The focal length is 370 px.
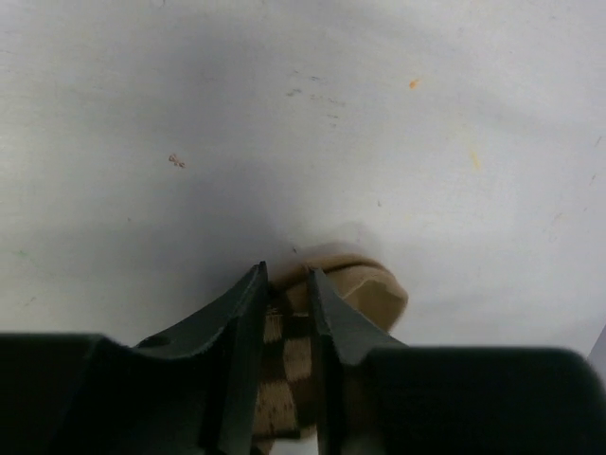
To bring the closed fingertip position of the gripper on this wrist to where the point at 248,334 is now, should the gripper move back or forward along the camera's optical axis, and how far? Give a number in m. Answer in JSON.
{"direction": "back", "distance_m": 0.034}

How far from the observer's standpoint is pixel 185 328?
88mm

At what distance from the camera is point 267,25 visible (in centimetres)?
12.1

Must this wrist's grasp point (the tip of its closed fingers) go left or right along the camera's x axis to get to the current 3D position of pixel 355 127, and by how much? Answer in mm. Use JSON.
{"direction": "right", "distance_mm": 29}

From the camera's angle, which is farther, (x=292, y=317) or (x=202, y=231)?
(x=292, y=317)

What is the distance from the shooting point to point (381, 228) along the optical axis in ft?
0.62

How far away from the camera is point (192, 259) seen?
140 millimetres

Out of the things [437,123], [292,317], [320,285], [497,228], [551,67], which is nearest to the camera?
[320,285]

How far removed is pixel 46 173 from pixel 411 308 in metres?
0.20

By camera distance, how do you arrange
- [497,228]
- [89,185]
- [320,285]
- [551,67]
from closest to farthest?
1. [89,185]
2. [320,285]
3. [551,67]
4. [497,228]

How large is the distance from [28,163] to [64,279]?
0.04m

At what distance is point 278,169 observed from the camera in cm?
14.4

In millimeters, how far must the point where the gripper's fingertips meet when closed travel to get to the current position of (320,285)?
19

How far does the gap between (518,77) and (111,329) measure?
23.2 cm

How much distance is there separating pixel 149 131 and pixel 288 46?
0.06m

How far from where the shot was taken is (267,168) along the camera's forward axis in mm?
142

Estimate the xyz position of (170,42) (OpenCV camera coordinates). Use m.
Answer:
(-0.039, -0.055, 0.109)

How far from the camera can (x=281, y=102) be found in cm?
13.4

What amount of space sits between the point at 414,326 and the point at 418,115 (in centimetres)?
13.8

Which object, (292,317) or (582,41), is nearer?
(292,317)

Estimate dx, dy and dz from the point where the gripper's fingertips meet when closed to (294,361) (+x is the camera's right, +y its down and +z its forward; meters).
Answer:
(0.003, 0.036, 0.002)

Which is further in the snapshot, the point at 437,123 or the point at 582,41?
the point at 582,41

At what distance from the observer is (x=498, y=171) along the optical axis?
0.23 metres

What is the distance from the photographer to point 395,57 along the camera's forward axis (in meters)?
0.15

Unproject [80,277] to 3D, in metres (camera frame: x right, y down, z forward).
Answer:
(-0.073, 0.016, 0.121)

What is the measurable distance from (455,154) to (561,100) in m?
0.10

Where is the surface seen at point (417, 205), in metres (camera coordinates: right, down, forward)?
(0.061, -0.013, 0.197)
